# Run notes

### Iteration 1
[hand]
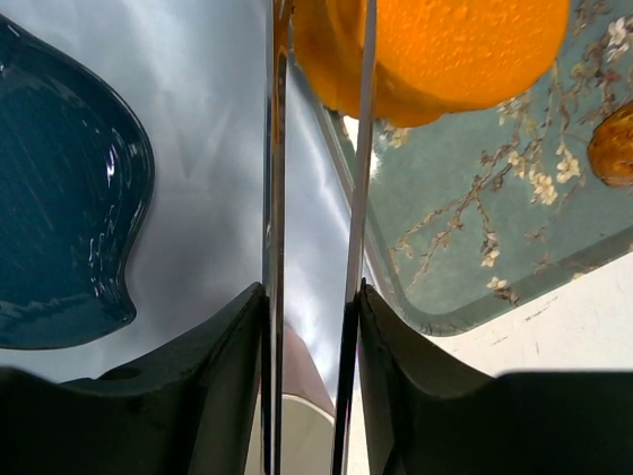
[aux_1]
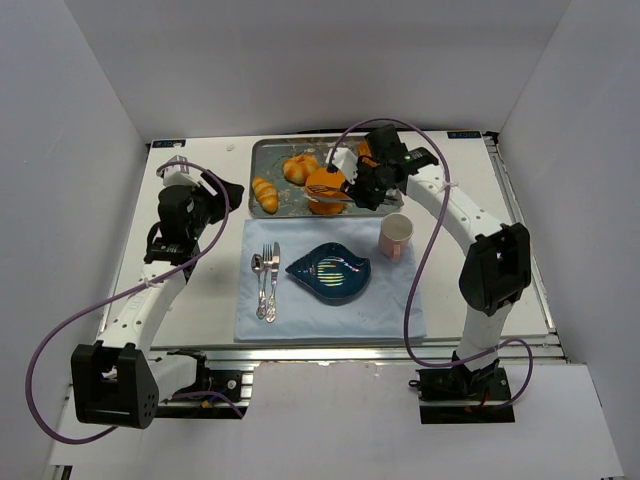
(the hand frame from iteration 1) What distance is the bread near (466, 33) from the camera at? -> 7.4 inches
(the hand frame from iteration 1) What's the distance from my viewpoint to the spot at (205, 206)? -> 11.1 inches

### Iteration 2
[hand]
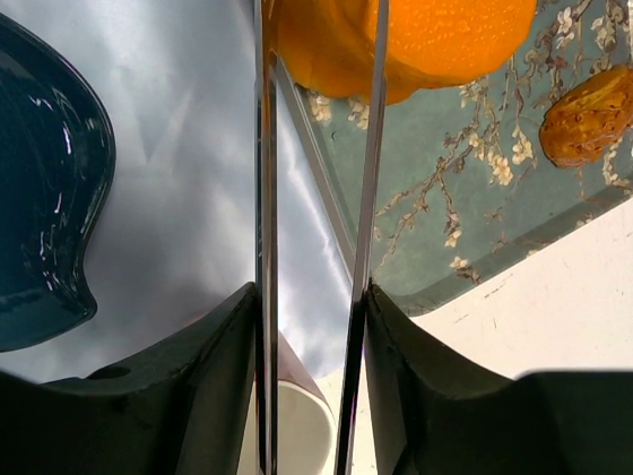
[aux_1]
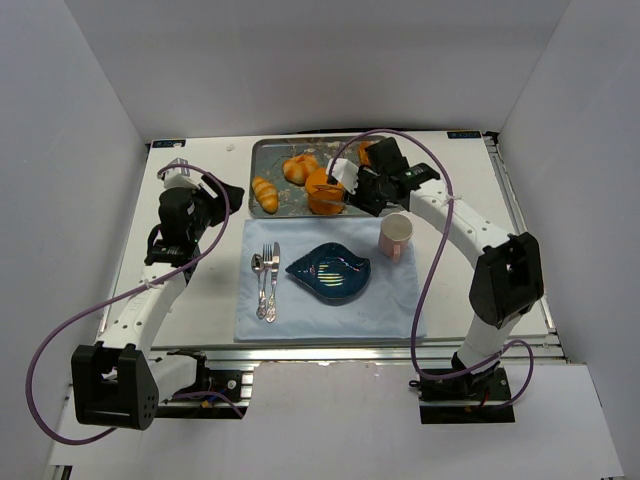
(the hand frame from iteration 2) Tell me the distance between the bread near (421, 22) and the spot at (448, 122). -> 5.2 inches
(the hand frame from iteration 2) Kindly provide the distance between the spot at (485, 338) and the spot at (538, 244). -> 3.7 inches

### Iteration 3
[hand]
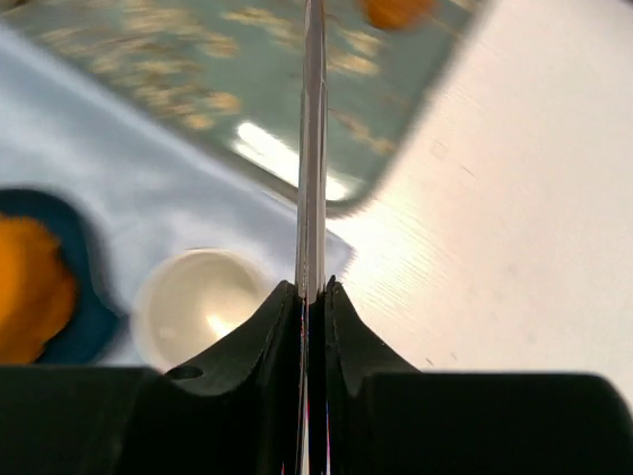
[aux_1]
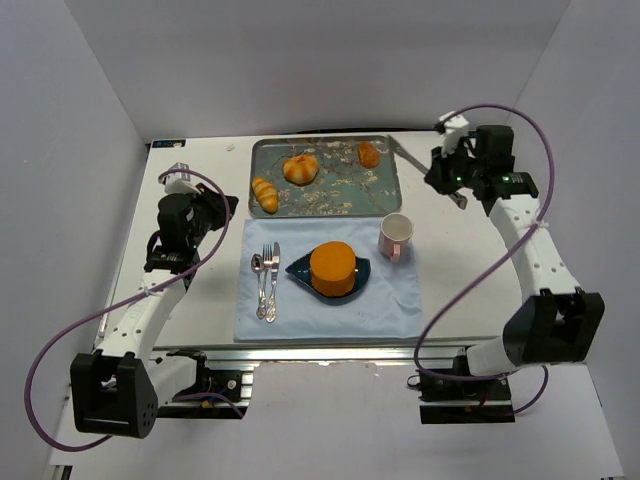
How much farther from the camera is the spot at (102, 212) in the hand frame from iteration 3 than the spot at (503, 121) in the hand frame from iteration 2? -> 2.7 inches
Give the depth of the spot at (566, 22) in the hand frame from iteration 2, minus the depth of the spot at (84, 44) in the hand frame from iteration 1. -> 2.7 inches
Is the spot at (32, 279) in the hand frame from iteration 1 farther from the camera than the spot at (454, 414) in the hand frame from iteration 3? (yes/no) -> Yes
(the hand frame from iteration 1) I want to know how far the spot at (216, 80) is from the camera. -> 10.4 inches
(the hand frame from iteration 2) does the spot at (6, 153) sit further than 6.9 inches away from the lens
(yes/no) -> Yes
